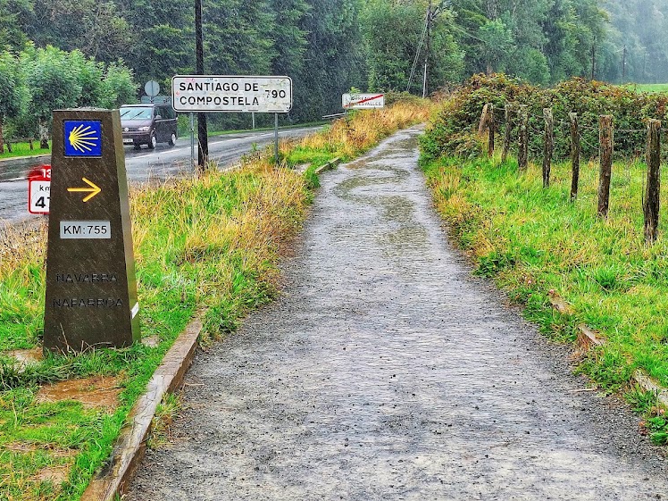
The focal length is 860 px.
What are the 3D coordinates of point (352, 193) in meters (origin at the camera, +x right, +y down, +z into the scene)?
(0.36, -1.13, 16.92)

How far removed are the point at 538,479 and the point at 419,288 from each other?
4600mm

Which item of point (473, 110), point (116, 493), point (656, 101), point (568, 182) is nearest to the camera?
point (116, 493)

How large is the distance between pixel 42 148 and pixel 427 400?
33408mm

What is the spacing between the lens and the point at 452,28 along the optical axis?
79714mm

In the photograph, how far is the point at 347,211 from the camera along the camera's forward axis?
47.4 feet

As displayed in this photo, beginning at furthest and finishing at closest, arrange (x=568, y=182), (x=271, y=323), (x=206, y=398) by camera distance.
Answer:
(x=568, y=182) > (x=271, y=323) > (x=206, y=398)

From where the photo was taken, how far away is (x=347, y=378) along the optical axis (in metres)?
5.96

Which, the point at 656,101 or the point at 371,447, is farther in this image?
the point at 656,101

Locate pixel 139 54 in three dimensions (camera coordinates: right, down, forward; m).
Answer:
(-13.21, -13.31, 58.62)

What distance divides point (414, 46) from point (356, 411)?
62361 mm

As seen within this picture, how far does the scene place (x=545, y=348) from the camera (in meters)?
6.63

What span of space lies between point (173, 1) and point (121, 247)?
57.7 meters

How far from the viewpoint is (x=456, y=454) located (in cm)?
460

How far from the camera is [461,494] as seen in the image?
4.11 meters

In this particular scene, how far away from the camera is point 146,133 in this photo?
32.9 metres

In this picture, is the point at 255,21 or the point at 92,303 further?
the point at 255,21

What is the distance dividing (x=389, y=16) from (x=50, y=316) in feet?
202

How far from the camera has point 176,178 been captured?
1529 cm

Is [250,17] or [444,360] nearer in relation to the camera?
[444,360]

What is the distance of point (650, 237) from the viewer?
31.3 ft

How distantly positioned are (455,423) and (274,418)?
42.7 inches

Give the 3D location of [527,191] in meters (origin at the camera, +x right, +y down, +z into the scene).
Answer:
(3.08, -0.94, 13.59)
